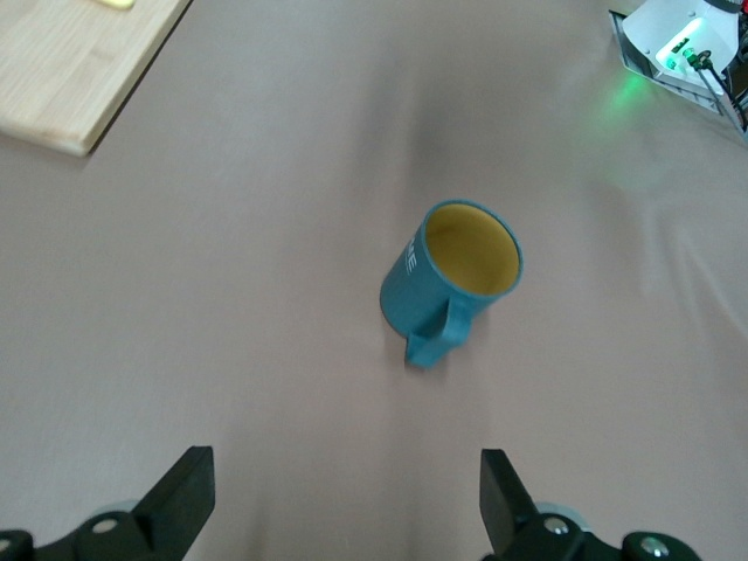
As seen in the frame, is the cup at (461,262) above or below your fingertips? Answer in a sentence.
In the frame, the cup at (461,262) is above the fingertips.
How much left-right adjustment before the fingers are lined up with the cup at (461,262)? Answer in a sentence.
Seen from the wrist camera, the cup at (461,262) is offset from the fingertips by 7.6cm to the right.
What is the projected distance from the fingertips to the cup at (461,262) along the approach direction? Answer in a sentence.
In the gripper's forward direction, the gap from the tips to the cup at (461,262) measures 20.4cm.
